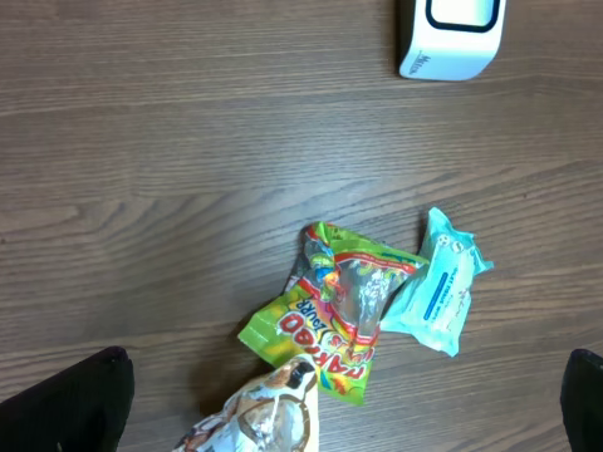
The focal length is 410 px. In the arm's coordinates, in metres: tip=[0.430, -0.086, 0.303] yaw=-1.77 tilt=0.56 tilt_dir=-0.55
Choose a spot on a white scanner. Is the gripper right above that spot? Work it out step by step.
White scanner: at (450, 29)
Going straight down, the gripper lands at: (273, 281)
Offset right in the picture ≈ 0.151 m
Offset up in the picture ≈ 0.234 m
Picture right, in the arm's axes = (cos(yaw), sin(yaw)) = (cos(-1.77), sin(-1.77)) = (-0.198, -0.980)
Picture up, in the arm's axes = (-sin(yaw), cos(yaw)) = (0.980, -0.198)
Move = offset right × picture right + offset up × picture up = 0.151 × (-0.198, -0.980) + 0.234 × (0.980, -0.198) = (0.199, -0.194) m
Target = tip + move = (0.430, -0.086) + (0.199, -0.194) = (0.629, -0.280) m
Distance to move = √(0.199² + (-0.194)²) = 0.278 m
Lined up (within 0.02 m)? 0.278 ≥ 0.02, so no
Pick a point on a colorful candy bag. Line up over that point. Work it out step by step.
Colorful candy bag: at (319, 320)
Going straight down, the gripper lands at: (273, 281)
Offset right in the picture ≈ 0.039 m
Offset up in the picture ≈ -0.033 m
Picture right, in the arm's axes = (cos(yaw), sin(yaw)) = (cos(-1.77), sin(-1.77)) = (-0.198, -0.980)
Picture up, in the arm's axes = (-sin(yaw), cos(yaw)) = (0.980, -0.198)
Move = offset right × picture right + offset up × picture up = 0.039 × (-0.198, -0.980) + (-0.033) × (0.980, -0.198) = (-0.040, -0.032) m
Target = tip + move = (0.430, -0.086) + (-0.040, -0.032) = (0.390, -0.118) m
Distance to move = √((-0.040)² + (-0.032)²) = 0.051 m
Lined up already (within 0.02 m)? 0.051 ≥ 0.02, so no
